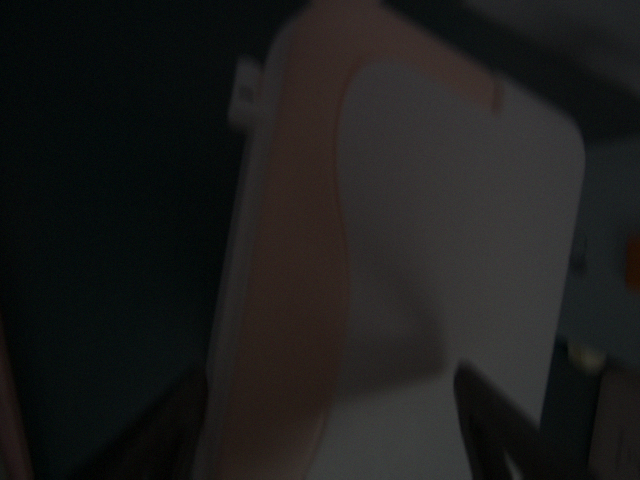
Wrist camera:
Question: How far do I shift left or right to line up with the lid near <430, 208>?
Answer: Right 3.5 centimeters

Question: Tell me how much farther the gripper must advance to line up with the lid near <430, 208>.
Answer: About 2.6 centimeters

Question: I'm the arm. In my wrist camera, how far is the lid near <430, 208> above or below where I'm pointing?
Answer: Up 5.2 centimeters

